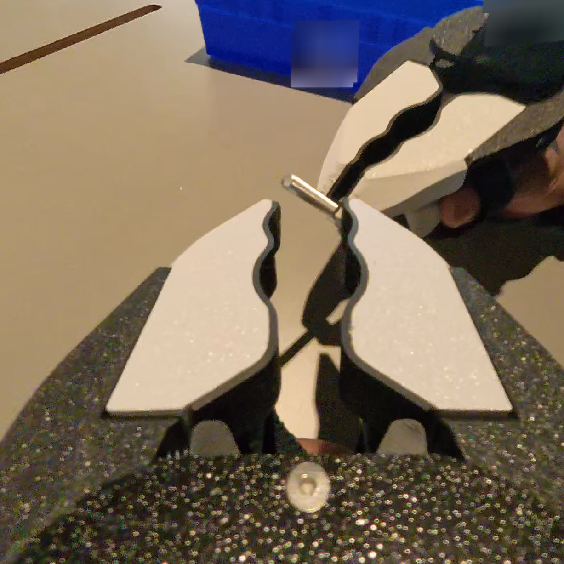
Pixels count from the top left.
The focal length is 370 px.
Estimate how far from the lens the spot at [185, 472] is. about 56 mm
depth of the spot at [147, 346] about 79 mm
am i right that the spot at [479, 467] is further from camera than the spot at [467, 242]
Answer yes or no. no
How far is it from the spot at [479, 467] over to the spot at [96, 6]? about 623 mm
